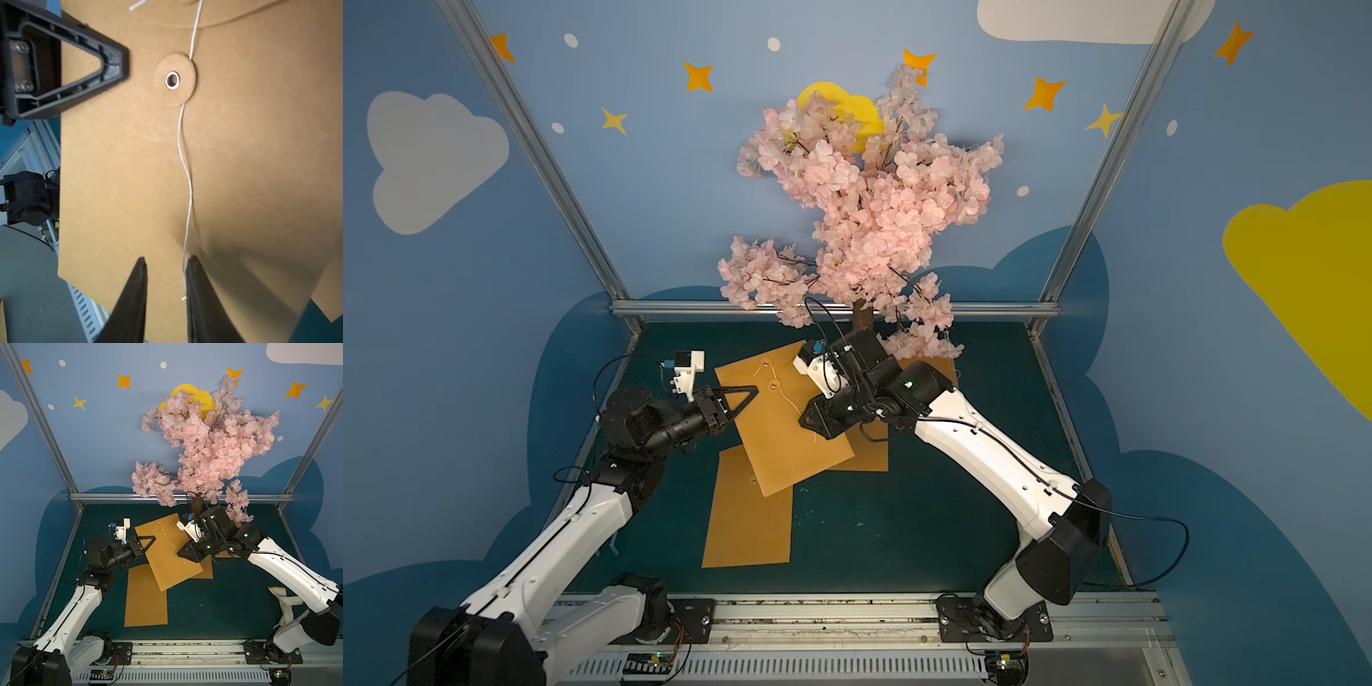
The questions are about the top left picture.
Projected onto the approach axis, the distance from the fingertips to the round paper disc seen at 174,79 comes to 3.9 cm.
